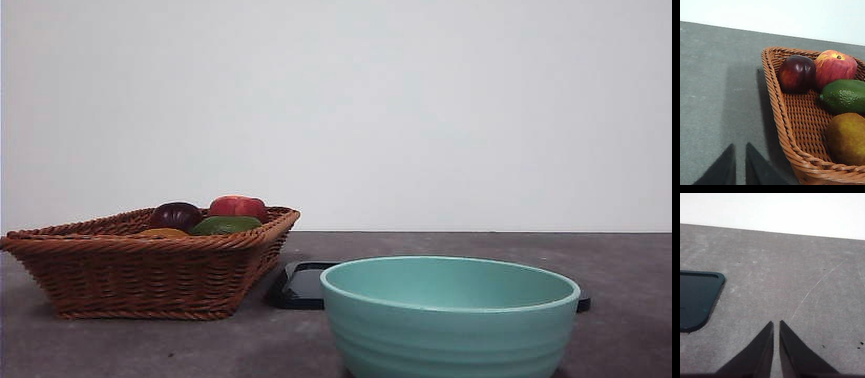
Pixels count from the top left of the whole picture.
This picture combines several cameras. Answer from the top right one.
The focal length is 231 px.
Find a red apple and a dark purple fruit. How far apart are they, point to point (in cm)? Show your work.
Red apple: at (835, 66), depth ~ 37.2 cm
Dark purple fruit: at (796, 73), depth ~ 36.6 cm
Difference in the image plane ~ 6.4 cm
Depth difference = 37.2 - 36.6 = 0.6 cm
Distance = sqrt(difference in the image plane**2 + depth difference**2) = sqrt(6.4**2 + 0.6**2) = 6.4 cm
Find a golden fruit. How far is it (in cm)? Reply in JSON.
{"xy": [856, 139], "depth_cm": 25.2}
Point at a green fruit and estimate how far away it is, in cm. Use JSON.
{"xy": [846, 96], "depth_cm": 33.5}
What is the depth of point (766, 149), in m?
0.290
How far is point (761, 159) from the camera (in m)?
0.102
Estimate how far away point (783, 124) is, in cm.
24.1
